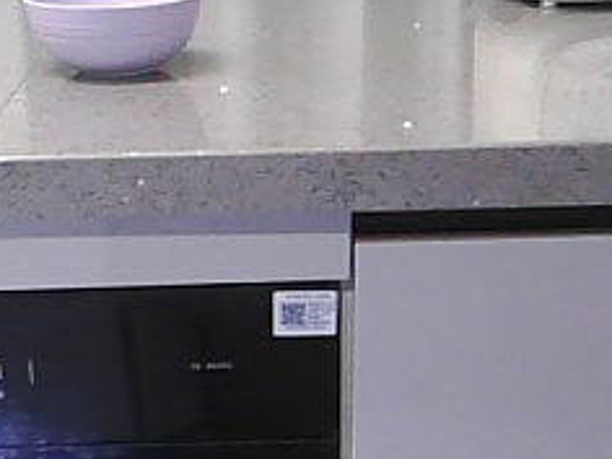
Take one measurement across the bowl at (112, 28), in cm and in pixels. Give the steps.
Actual size ~ 11.5 cm
Edges: (32, 28), (193, 28)
Apparent size = 193 - 32 = 161 px
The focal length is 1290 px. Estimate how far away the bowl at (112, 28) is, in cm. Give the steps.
Distance from the camera = focal length * actual size / apparent size = 1290 * 11.5 / 161 = 92.1 cm
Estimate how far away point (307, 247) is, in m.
0.779
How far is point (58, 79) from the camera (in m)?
0.944
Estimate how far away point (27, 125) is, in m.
0.816
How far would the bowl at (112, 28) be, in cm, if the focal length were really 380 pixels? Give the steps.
Distance from the camera = focal length * actual size / apparent size = 380 * 11.5 / 161 = 27.1 cm
